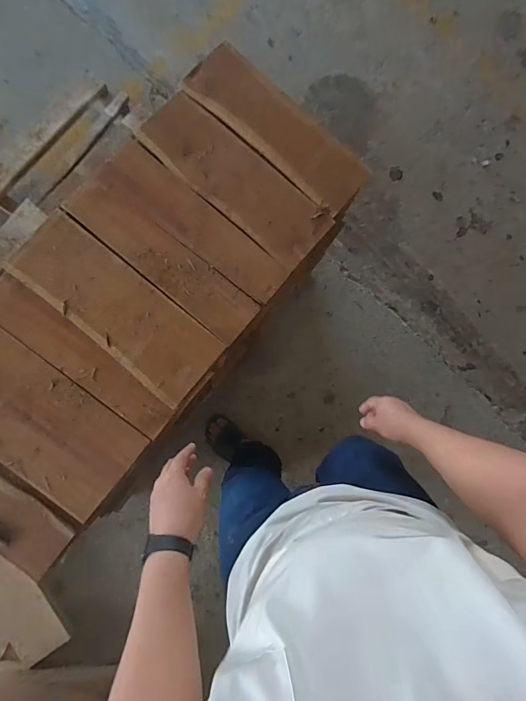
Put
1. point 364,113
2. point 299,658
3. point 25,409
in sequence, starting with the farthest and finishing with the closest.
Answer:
1. point 364,113
2. point 25,409
3. point 299,658

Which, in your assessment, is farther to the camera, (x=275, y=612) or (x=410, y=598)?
(x=275, y=612)

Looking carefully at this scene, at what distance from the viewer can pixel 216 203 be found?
37.62 inches

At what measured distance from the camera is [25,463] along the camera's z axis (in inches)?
34.70

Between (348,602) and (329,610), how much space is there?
1.6cm

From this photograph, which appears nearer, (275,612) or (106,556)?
(275,612)

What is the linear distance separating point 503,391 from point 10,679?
1903 mm

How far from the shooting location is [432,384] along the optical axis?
4.802 ft

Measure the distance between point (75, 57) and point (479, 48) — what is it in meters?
1.69

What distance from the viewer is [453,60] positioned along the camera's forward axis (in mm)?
1723

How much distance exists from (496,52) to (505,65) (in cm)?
6.8

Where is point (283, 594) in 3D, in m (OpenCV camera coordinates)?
(0.018, 0.210, 0.339)

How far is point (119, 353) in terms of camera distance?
895 mm

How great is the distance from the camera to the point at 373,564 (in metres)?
0.33

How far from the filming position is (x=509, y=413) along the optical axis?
1493 mm

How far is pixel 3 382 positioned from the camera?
2.908ft

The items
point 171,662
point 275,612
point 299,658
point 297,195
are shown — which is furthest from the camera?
point 297,195

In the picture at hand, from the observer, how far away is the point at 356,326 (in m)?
1.47

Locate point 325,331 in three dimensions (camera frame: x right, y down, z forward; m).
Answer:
(0.232, -0.069, 1.453)

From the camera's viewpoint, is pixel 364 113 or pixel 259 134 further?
pixel 364 113

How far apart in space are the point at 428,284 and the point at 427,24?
46.21 inches

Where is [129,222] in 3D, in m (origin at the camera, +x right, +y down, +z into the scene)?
(-0.312, -0.298, 0.918)

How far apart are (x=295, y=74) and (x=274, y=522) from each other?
162.8 centimetres
